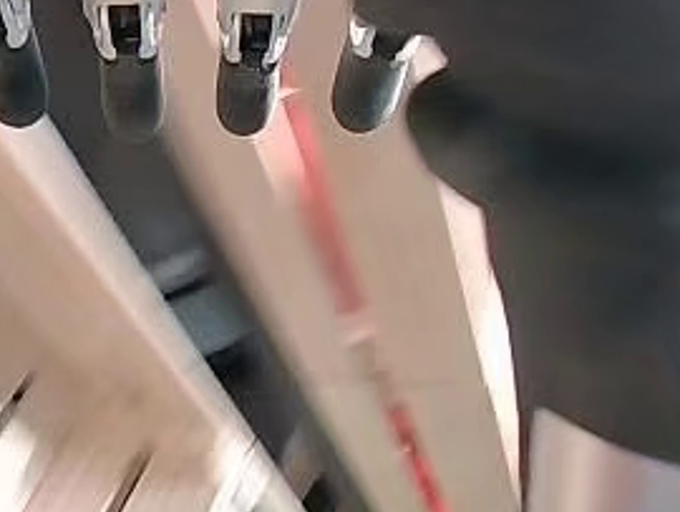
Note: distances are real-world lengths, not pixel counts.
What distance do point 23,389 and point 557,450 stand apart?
44.9cm

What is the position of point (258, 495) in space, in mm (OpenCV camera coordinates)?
(-54, 157, 507)

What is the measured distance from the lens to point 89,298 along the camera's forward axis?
39.2 cm

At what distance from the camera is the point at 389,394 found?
50.0 centimetres

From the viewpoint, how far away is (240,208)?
0.39 meters

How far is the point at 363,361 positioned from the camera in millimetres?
474

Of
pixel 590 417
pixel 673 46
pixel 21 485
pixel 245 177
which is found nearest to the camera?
pixel 673 46

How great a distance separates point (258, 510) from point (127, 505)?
92mm

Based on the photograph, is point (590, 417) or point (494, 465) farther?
point (494, 465)

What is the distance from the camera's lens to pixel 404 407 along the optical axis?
50.9 cm

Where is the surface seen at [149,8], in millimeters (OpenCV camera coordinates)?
(-37, -47, 150)

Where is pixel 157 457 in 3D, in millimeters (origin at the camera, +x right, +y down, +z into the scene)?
(-120, 134, 501)

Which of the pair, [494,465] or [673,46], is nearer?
[673,46]

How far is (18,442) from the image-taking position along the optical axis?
18.55 inches

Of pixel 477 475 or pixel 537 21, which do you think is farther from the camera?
pixel 477 475

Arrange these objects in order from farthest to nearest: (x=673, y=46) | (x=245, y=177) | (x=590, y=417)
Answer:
(x=245, y=177) → (x=590, y=417) → (x=673, y=46)

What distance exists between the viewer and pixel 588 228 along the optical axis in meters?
0.07

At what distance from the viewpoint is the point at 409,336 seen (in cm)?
44.5

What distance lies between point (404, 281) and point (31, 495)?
28.2 centimetres

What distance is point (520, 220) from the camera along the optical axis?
0.229 feet

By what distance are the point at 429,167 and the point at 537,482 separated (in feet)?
0.13

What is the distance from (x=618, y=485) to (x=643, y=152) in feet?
0.12
